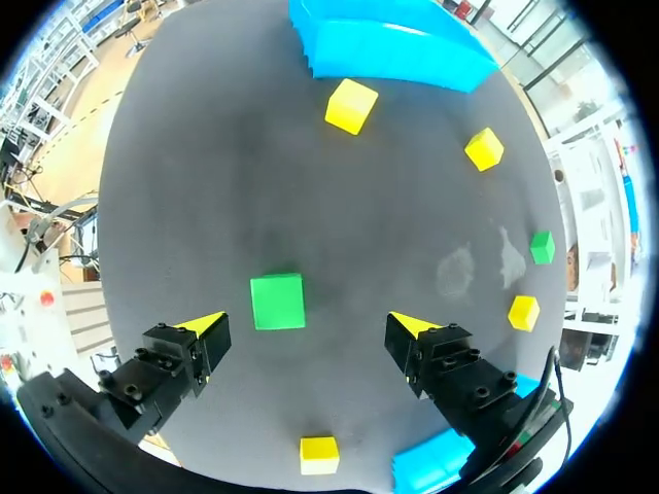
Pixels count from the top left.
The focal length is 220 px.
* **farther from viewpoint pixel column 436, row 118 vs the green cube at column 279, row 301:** pixel column 436, row 118
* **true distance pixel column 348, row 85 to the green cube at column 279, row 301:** 15.9 cm
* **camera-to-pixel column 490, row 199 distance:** 16.2 cm
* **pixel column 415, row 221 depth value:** 15.5 cm
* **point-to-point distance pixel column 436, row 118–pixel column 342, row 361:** 23.3 cm
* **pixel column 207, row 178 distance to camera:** 14.9 cm
